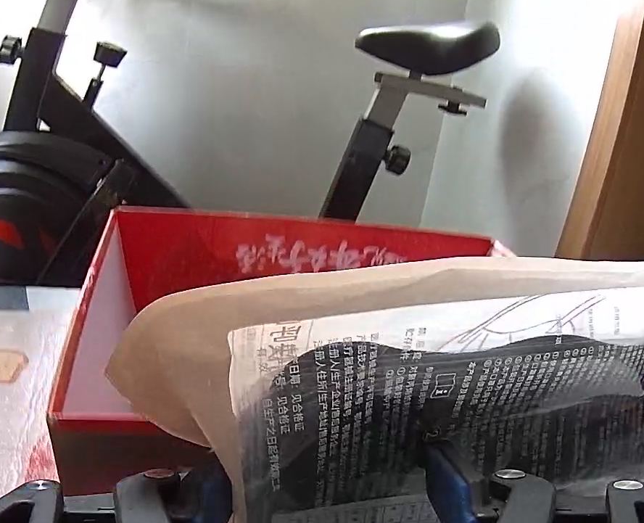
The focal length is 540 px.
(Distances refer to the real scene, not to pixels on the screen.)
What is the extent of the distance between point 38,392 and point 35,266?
588mm

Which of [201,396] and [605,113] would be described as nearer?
[201,396]

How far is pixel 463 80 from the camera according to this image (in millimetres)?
1113

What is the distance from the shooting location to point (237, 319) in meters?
0.110

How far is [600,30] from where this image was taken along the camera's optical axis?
0.677m

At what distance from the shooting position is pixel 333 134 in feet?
3.864

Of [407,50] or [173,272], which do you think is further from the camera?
[407,50]

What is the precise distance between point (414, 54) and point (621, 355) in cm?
78.6

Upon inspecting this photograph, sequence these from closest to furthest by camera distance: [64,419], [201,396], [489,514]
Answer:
[489,514] → [201,396] → [64,419]

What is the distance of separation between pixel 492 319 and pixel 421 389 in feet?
0.079

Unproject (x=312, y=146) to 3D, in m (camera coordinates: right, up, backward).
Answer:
(-0.022, 0.253, -1.179)

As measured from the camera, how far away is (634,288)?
150 mm

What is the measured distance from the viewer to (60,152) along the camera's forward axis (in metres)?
0.799

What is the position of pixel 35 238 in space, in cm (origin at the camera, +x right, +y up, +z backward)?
(-48.8, 5.0, -83.6)

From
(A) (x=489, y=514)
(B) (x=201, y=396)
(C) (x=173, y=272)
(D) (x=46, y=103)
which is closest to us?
(A) (x=489, y=514)

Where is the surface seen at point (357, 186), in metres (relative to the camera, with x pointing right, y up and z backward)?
(0.062, 0.130, -0.937)

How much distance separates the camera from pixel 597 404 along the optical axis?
0.140 m

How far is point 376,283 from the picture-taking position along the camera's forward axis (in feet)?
0.399

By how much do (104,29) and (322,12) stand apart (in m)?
0.458

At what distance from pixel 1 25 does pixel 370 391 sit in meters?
1.182

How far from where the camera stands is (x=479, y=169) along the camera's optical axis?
41.03 inches
